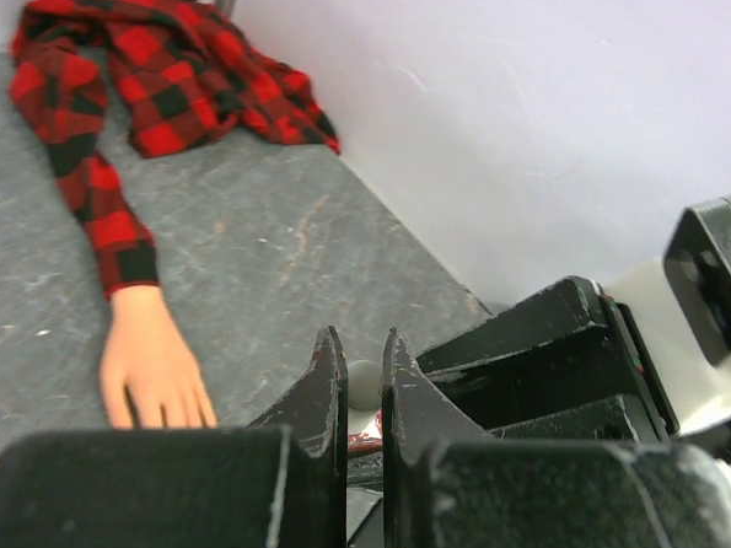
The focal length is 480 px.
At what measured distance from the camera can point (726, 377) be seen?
5.78 inches

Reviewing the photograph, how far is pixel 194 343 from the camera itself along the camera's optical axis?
1.697ft

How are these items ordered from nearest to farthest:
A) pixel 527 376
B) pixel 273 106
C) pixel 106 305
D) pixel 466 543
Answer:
pixel 466 543, pixel 527 376, pixel 106 305, pixel 273 106

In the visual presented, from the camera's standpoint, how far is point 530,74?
625 millimetres

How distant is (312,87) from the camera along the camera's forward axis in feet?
2.725

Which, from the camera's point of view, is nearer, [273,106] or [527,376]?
[527,376]

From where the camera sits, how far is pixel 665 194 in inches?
23.57

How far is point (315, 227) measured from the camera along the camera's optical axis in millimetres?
688

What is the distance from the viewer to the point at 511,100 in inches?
25.70

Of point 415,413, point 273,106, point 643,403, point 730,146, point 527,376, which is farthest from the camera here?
point 273,106

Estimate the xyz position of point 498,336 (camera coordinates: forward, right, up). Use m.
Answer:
(0.182, 0.051, -0.024)

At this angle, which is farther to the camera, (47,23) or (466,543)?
(47,23)

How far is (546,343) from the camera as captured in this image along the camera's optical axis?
0.560 ft

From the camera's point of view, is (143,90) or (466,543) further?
(143,90)

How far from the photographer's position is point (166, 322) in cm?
47.9

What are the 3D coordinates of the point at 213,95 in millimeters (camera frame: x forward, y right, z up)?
(660, -207, 243)

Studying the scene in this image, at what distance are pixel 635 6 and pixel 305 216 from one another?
471 millimetres

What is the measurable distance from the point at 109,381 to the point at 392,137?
0.548 m

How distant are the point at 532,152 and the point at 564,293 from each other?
0.552 meters

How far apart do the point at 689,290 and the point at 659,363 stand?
28 millimetres

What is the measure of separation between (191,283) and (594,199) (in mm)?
532

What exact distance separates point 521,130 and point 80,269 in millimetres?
571

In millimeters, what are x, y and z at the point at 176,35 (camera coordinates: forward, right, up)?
(665, -259, 327)
